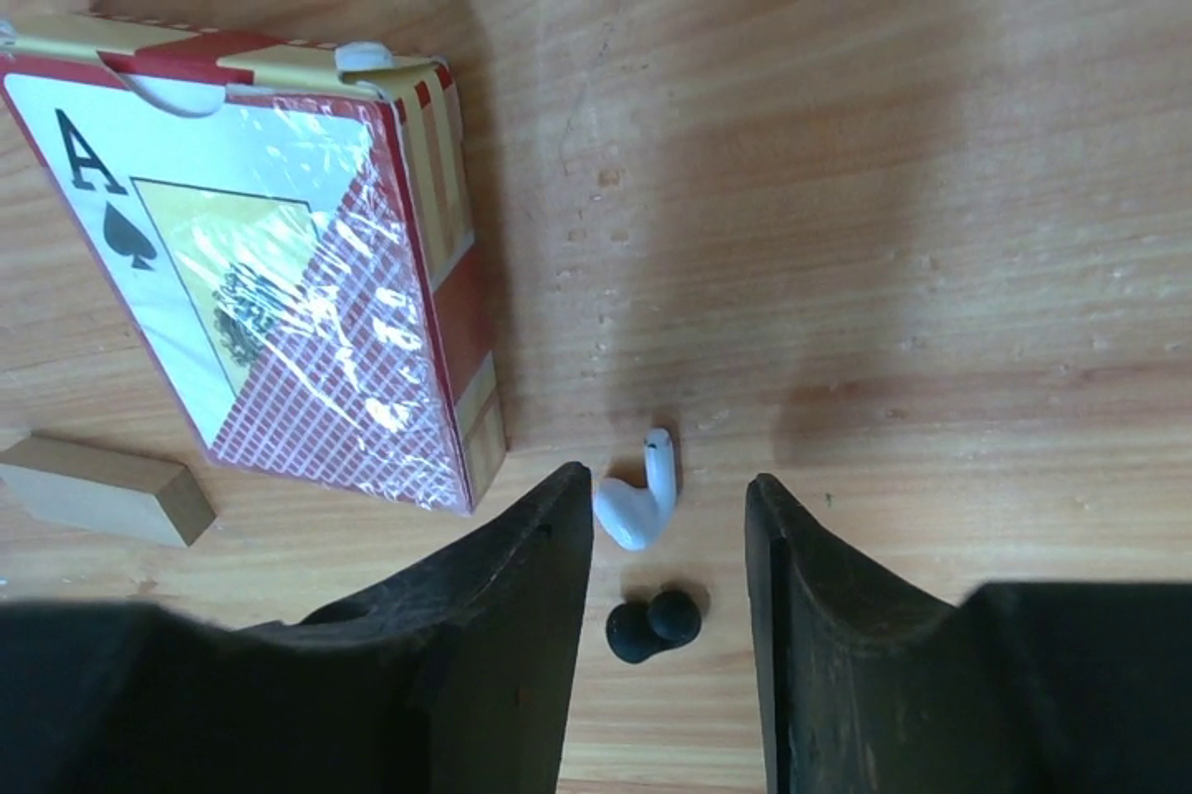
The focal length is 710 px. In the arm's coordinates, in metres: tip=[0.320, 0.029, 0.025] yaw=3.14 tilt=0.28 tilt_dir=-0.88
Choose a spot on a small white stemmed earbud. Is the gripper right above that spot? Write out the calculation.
Small white stemmed earbud: at (638, 497)
Where the gripper would land: (675, 449)
Gap right in the picture ≈ -0.009 m
Gap up in the picture ≈ -0.015 m
Picture right, in the arm's axes = (cos(yaw), sin(yaw)) = (cos(3.14), sin(3.14)) = (-1.000, 0.002)
Picture up, in the arm's axes = (-sin(yaw), cos(yaw)) = (-0.002, -1.000)
Move = gap right × picture right + gap up × picture up = -0.009 × (-1.000, 0.002) + (-0.015) × (-0.002, -1.000) = (0.009, 0.015) m
Goal = tip + move = (0.320, 0.029) + (0.009, 0.015) = (0.329, 0.044) m
Distance to move = √(0.009² + 0.015²) = 0.017 m
Lined up (within 0.02 m)? 0.017 < 0.02, so yes
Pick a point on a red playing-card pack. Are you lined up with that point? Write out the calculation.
Red playing-card pack: at (282, 265)
Where the gripper would land: (675, 449)
Gap right in the picture ≈ -0.062 m
Gap up in the picture ≈ 0.050 m
Picture right, in the arm's axes = (cos(yaw), sin(yaw)) = (cos(3.14), sin(3.14)) = (-1.000, 0.002)
Picture up, in the arm's axes = (-sin(yaw), cos(yaw)) = (-0.002, -1.000)
Move = gap right × picture right + gap up × picture up = -0.062 × (-1.000, 0.002) + 0.050 × (-0.002, -1.000) = (0.062, -0.050) m
Goal = tip + move = (0.320, 0.029) + (0.062, -0.050) = (0.382, -0.021) m
Distance to move = √(0.062² + (-0.050)²) = 0.080 m
Lined up (within 0.02 m)? 0.080 ≥ 0.02, so no
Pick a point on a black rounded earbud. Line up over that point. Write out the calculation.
Black rounded earbud: at (651, 626)
Where the gripper would land: (675, 449)
Gap right in the picture ≈ -0.008 m
Gap up in the picture ≈ -0.062 m
Picture right, in the arm's axes = (cos(yaw), sin(yaw)) = (cos(3.14), sin(3.14)) = (-1.000, 0.002)
Picture up, in the arm's axes = (-sin(yaw), cos(yaw)) = (-0.002, -1.000)
Move = gap right × picture right + gap up × picture up = -0.008 × (-1.000, 0.002) + (-0.062) × (-0.002, -1.000) = (0.008, 0.062) m
Goal = tip + move = (0.320, 0.029) + (0.008, 0.062) = (0.328, 0.091) m
Distance to move = √(0.008² + 0.062²) = 0.063 m
Lined up already (within 0.02 m)? 0.063 ≥ 0.02, so no
